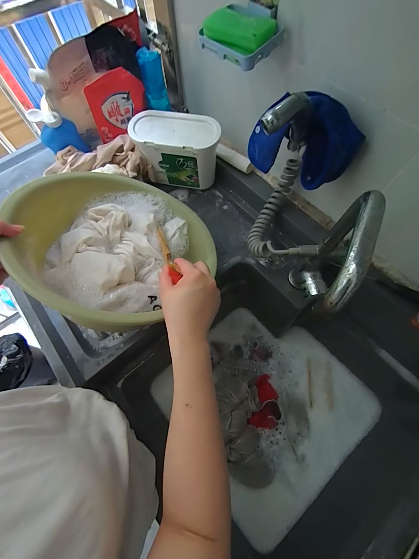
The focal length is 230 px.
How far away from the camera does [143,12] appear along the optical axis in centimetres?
57.8

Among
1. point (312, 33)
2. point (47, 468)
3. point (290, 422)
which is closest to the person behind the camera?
point (47, 468)

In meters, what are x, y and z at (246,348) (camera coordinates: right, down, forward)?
(0.111, 0.205, 0.691)

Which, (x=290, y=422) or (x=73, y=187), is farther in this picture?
(x=290, y=422)

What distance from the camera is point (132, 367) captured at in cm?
54.8

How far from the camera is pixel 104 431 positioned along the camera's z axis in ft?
1.120

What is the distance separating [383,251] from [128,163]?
0.603m

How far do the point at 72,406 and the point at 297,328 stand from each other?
0.586 m

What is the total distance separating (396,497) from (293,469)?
0.201 m

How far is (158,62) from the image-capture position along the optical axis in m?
0.480

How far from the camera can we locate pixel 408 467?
0.476 meters

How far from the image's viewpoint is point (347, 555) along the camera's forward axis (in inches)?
16.44

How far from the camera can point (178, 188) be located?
66.8cm

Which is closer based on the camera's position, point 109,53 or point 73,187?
point 73,187

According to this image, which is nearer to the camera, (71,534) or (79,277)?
(71,534)

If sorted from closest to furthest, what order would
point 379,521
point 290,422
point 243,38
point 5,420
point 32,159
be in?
point 5,420
point 243,38
point 379,521
point 290,422
point 32,159

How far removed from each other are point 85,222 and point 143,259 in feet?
0.455

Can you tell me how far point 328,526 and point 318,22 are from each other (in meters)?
1.968

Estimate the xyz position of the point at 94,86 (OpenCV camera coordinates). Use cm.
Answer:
(-23.5, -39.5, 47.5)

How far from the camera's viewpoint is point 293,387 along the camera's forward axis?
25.24 inches

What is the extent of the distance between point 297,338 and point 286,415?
0.207 meters

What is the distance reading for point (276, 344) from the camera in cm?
69.0

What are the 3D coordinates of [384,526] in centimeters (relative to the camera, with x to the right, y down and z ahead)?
(31.7, 44.8, 42.2)
